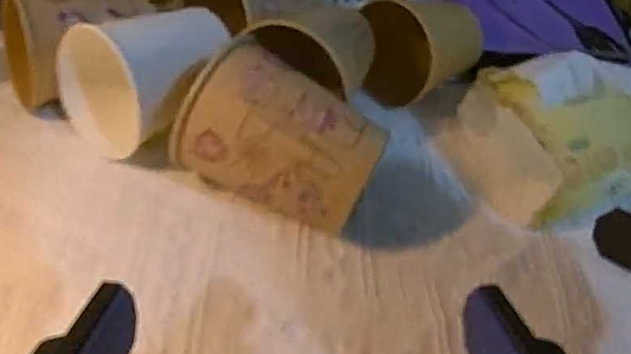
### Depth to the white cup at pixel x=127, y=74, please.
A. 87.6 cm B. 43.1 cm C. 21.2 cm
C

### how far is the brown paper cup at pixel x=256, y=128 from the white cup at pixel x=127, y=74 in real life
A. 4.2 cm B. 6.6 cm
B

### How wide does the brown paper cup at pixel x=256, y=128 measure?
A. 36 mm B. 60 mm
B

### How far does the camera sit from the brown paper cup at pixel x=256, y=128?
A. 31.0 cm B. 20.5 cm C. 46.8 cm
B

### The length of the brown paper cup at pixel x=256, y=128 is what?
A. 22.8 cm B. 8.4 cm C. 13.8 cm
B

